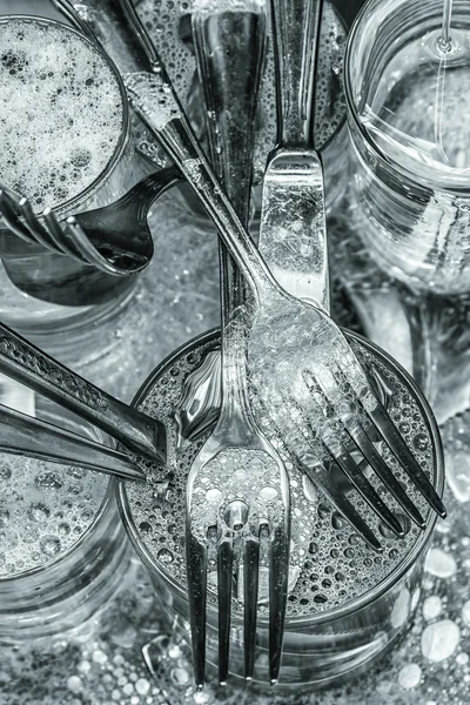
What's the straight distance from the glass rim located at (326, 612) over to the cutlery handle located at (196, 169) (mm)? Roughly is fine. Leave out the unit.
Answer:
118
Can I get the width of the glass tumbler located at (330, 620) (mm)? Roughly is fine. Leave out the unit.
Answer:
83
How wide should I open the fingers to get around the glass rim located at (326, 612) (mm)? Roughly is fine. Leave out the unit.
Answer:
79
The transparent glass cup located at (327, 628) — how wide is it in reality (mm)? Roughly is fine. Leave out the unit.
Answer:
75
Length of the straight line joining the transparent glass cup located at (327, 628) and the silver fork located at (281, 315) (mm)? Roughly is fine. Leave out the unit.
Answer:
79
